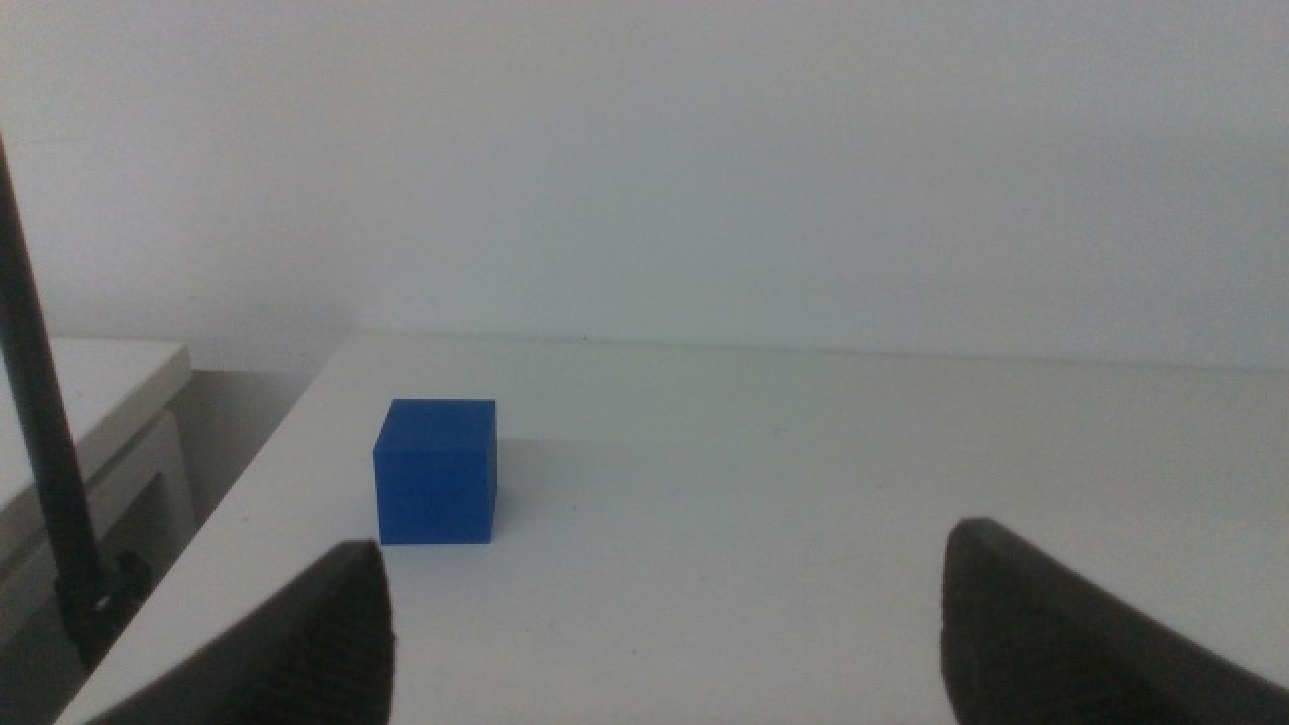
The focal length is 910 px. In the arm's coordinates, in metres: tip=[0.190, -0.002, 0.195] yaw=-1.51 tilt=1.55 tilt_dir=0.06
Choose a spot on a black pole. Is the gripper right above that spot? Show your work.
Black pole: at (45, 431)
Spot straight below the gripper: below the image
Gap right in the image ≈ -0.287 m
Gap up in the image ≈ 0.299 m
Image right, in the arm's axes = (cos(yaw), sin(yaw)) = (cos(-1.51), sin(-1.51)) = (0.061, -0.998)
Image up, in the arm's axes = (-sin(yaw), cos(yaw)) = (0.998, 0.061)
Move = gap right · image right + gap up · image up = -0.287 · (0.061, -0.998) + 0.299 · (0.998, 0.061) = (0.281, 0.305) m
New position = tip + move = (0.190, -0.002) + (0.281, 0.305) = (0.471, 0.303) m
Distance to move = √(0.281² + 0.305²) = 0.415 m
Lined up (within 0.02 m)? 0.415 ≥ 0.02, so no
